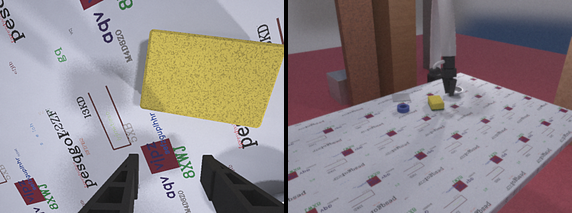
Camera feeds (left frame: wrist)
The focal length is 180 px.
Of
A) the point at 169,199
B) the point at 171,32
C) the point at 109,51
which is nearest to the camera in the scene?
the point at 171,32

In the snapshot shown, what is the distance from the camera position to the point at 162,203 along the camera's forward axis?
0.19 meters

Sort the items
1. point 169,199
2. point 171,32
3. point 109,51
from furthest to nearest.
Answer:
point 169,199
point 109,51
point 171,32

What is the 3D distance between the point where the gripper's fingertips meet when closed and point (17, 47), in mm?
178

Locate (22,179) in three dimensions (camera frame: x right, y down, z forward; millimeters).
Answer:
(-142, 86, 210)

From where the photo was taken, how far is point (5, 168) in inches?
8.26

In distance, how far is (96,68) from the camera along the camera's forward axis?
0.16 metres

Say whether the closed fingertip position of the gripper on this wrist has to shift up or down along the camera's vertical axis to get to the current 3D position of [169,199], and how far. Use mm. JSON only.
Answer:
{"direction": "down", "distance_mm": 59}

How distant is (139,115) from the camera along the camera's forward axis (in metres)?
0.17

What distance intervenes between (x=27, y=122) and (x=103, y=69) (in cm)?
10.4

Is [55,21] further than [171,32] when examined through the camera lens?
Yes

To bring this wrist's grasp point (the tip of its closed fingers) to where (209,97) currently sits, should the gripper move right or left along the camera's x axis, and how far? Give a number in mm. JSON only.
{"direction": "right", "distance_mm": 29}

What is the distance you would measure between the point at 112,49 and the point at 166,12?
5.4cm

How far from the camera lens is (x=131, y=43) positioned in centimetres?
15.3

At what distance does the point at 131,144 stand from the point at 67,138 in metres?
0.07

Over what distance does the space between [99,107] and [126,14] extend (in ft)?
0.29

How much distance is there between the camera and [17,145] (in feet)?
0.65

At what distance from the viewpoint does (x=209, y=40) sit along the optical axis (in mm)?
113

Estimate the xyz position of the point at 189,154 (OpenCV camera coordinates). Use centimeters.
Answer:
(4.6, 4.6, 17.0)

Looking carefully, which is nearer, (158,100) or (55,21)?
(158,100)

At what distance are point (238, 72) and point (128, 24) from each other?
96 millimetres

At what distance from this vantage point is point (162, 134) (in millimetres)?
169

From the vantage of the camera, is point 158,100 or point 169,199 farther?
point 169,199

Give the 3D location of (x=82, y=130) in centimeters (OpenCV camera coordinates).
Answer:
(-6.1, 2.4, 18.1)

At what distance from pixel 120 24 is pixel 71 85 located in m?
0.07

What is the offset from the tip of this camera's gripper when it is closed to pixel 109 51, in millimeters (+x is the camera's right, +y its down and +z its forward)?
(-47, -88, 45)

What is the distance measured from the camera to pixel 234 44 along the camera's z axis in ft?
0.36
